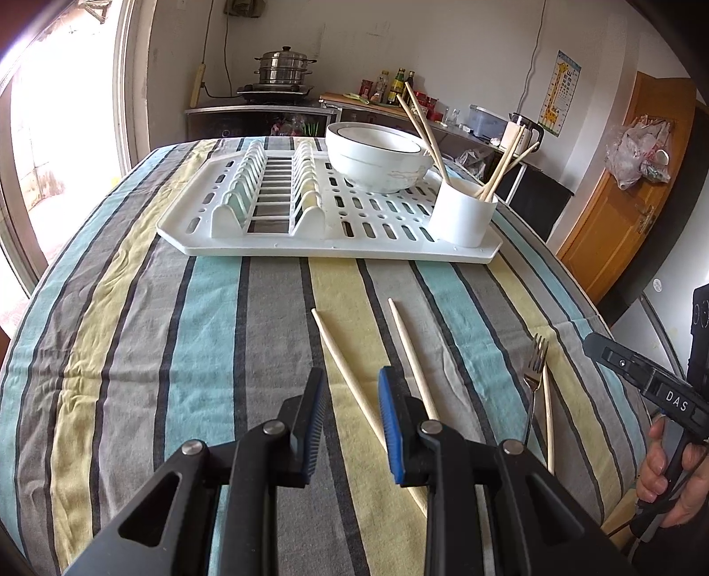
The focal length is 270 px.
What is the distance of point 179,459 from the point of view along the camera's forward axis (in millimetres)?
57

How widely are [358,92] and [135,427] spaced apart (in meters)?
1.718

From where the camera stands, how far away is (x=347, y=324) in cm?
19.7

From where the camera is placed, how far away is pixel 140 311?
6.45 inches

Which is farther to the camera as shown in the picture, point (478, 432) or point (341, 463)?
point (478, 432)

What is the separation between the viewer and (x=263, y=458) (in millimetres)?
62

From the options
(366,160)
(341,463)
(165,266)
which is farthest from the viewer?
(366,160)

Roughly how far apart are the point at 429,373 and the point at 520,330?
4.87 inches

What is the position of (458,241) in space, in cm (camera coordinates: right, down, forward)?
(11.6, -5.2, 28.7)

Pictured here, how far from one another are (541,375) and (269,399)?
223mm

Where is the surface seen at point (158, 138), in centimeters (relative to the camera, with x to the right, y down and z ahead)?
(-82.4, -65.6, 80.9)

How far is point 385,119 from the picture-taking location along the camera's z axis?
4.341ft

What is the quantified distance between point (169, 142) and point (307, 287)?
4.082 feet

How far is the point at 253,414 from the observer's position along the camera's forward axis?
0.446 feet

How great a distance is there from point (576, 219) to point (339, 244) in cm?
226.8

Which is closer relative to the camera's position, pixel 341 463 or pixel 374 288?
pixel 341 463

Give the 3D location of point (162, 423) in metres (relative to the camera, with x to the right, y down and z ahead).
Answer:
(-0.112, 0.077, 0.115)

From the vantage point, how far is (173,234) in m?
0.209

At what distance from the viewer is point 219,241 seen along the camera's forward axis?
21.9cm

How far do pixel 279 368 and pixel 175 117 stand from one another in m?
1.318

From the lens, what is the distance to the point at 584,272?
4.410 feet

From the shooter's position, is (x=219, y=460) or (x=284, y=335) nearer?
(x=219, y=460)

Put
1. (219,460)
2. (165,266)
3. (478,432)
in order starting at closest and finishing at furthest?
1. (219,460)
2. (478,432)
3. (165,266)
